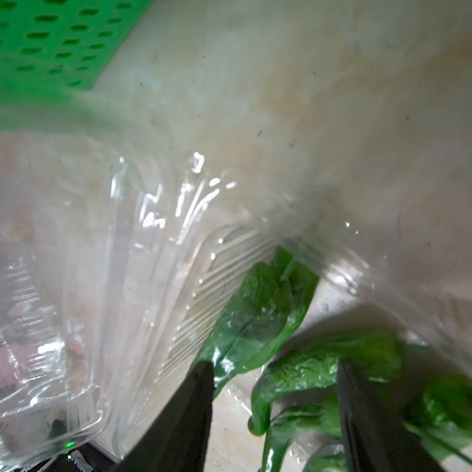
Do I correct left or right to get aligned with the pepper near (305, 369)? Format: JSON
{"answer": "right"}
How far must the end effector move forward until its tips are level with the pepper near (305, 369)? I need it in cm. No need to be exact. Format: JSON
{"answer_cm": 2}
